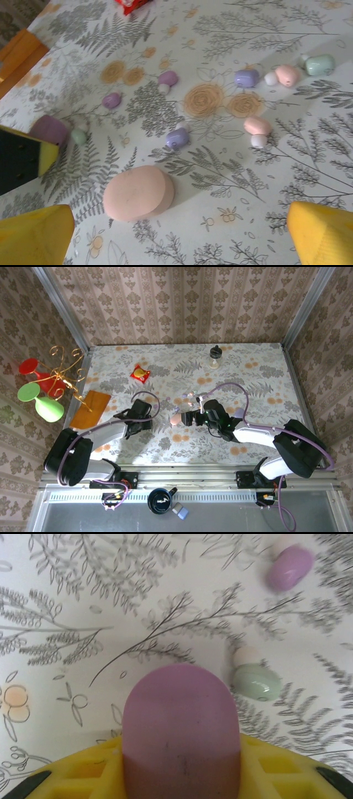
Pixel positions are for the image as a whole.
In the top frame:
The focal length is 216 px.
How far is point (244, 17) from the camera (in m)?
0.246
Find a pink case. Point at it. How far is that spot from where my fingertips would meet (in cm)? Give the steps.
Where the fingertips would meet: at (181, 214), depth ≈ 9.3 cm
Pink case: at (138, 193), depth ≈ 16.9 cm
Forward = object depth - fingertip depth = 16.9 - 9.3 = 7.6 cm
Right of the fingertips ≈ -3.3 cm
Down from the fingertips ≈ 1.2 cm
Total distance = sqrt(forward^2 + right^2 + down^2) = sqrt(7.6^2 + (-3.3)^2 + 1.2^2) = 8.4 cm
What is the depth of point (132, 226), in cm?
18.8
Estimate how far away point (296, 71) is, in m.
0.181
